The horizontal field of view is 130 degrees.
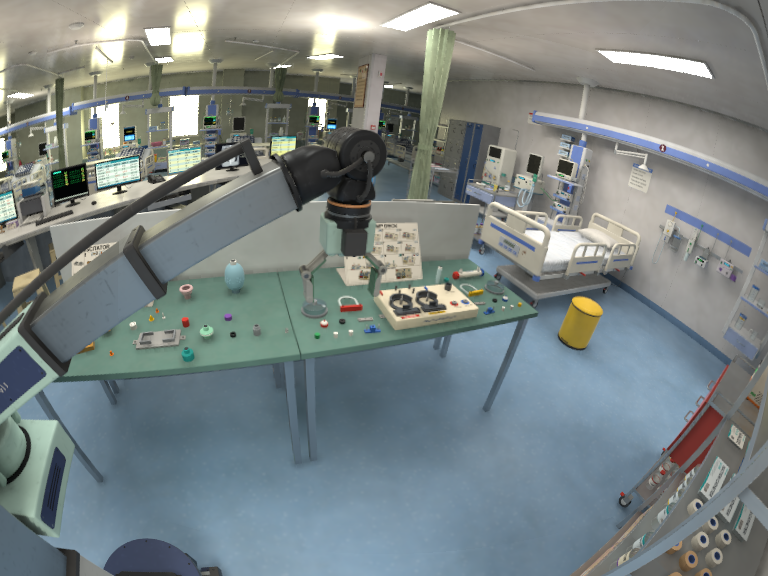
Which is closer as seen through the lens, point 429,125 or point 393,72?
point 429,125

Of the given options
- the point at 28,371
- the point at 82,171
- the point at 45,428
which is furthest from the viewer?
the point at 82,171

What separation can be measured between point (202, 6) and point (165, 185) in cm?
393.3

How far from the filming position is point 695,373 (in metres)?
2.453

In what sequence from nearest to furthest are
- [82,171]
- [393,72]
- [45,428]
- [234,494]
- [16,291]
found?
[45,428], [234,494], [16,291], [82,171], [393,72]

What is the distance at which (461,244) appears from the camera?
2.070 meters

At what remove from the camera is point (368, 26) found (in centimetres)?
348.3

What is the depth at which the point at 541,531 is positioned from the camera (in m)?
1.260

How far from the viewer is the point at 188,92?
5.574 metres

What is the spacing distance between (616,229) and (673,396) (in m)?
2.510

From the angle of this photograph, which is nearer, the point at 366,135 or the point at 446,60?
the point at 366,135

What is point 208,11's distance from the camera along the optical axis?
8.413ft

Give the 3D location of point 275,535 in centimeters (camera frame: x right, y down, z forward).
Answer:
(-48.0, 109.6, 116.8)

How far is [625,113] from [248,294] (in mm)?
5303

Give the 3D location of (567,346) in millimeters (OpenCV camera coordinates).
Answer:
(1661, 530, 2730)

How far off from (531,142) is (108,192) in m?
6.632

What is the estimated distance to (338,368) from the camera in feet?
7.311

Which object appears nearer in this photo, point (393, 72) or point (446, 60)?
point (446, 60)

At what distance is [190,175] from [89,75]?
898.9 cm

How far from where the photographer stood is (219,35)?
3.697 metres

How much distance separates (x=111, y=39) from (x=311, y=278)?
5458mm

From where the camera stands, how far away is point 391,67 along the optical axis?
6650mm

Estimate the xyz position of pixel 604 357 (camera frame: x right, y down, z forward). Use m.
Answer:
(2.038, 0.642, 2.631)
